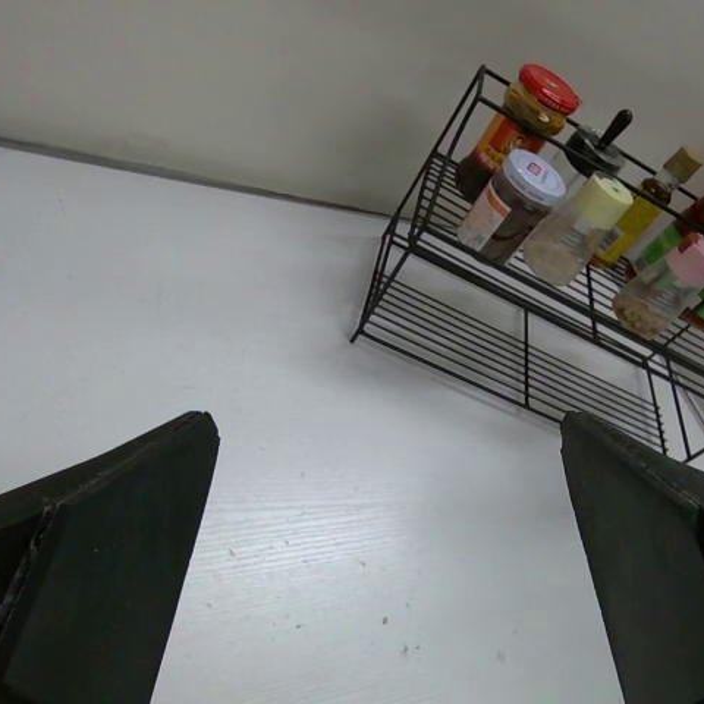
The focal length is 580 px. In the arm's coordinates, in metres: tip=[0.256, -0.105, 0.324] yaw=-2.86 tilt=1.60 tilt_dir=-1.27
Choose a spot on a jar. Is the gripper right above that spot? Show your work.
Jar: pixel (525, 189)
Spot straight below the gripper: (186, 678)
Error right in the picture ≈ 0.159 m
Error up in the picture ≈ 0.342 m
Picture right, in the arm's axes = (cos(yaw), sin(yaw)) = (cos(-2.86), sin(-2.86)) = (-0.961, -0.278)
Picture up, in the arm's axes = (-sin(yaw), cos(yaw)) = (0.278, -0.961)
Move = error right × picture right + error up × picture up = 0.159 × (-0.961, -0.278) + 0.342 × (0.278, -0.961) = (-0.058, -0.373) m
Goal = tip + move = (0.256, -0.105) + (-0.058, -0.373) = (0.198, -0.478) m
Length of the move = √((-0.058)² + (-0.373)²) = 0.377 m
Lined up (within 0.02 m)? 0.377 ≥ 0.02, so no
